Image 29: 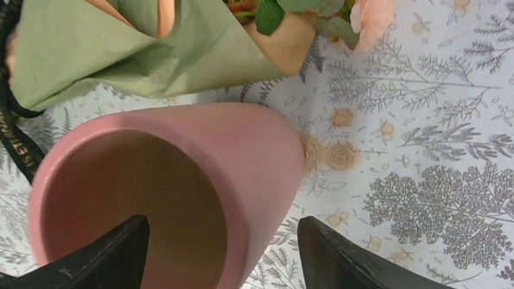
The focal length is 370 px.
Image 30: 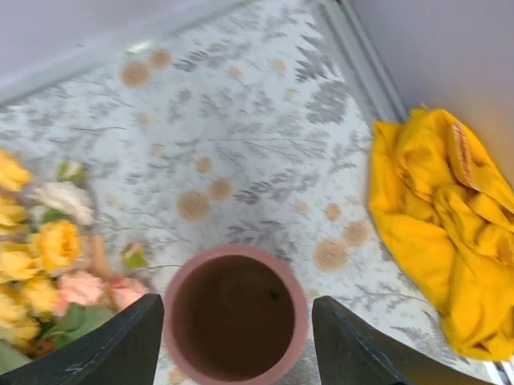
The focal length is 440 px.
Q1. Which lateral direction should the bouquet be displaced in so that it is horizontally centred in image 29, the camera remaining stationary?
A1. right

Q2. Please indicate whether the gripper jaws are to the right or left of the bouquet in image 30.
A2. right

